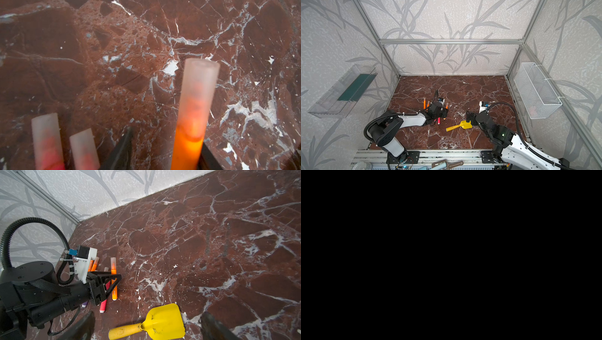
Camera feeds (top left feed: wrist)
Is the orange pen at (186,156) to your left, gripper-wise?
=> No.
